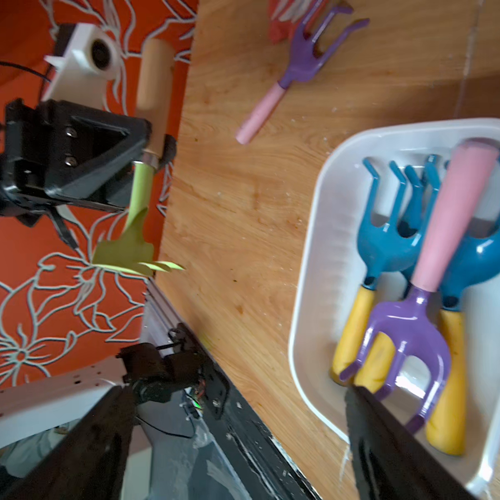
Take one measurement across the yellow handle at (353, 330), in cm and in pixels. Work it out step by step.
True size ≈ 9.7 cm
Edges: (334, 380), (370, 290)
Size in pixels = √((370 − 334)² + (380 − 290)²) = 97 px
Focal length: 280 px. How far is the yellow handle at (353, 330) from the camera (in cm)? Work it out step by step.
Depth = focal length × true size ÷ size in pixels = 280 × 9.7 ÷ 97 = 28.0 cm
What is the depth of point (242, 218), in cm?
46.7
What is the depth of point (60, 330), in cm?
68.5
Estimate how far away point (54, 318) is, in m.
0.671
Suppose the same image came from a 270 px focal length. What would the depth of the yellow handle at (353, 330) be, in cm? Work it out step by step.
Depth = focal length × true size ÷ size in pixels = 270 × 9.7 ÷ 97 = 27.0 cm
